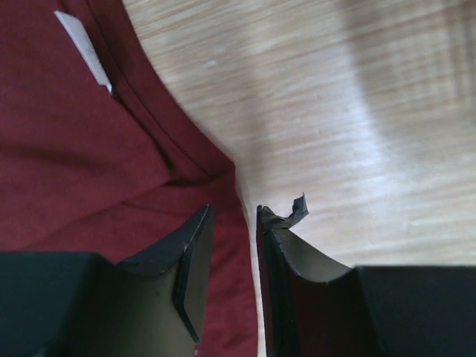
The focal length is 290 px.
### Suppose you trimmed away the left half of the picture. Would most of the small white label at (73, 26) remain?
no

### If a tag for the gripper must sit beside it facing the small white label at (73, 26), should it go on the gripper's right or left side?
left

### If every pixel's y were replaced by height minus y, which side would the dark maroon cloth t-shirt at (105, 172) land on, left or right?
left

